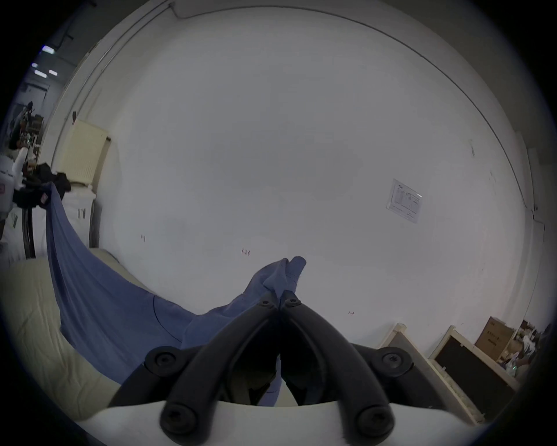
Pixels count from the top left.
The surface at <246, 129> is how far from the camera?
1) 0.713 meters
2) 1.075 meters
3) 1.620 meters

1

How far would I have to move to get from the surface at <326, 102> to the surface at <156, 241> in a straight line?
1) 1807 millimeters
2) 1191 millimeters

2

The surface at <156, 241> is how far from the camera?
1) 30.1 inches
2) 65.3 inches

1

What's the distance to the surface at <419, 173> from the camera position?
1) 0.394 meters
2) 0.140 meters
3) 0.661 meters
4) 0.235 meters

3

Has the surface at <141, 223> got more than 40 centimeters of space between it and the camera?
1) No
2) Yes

2

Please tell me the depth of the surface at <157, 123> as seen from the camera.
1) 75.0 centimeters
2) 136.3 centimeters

1

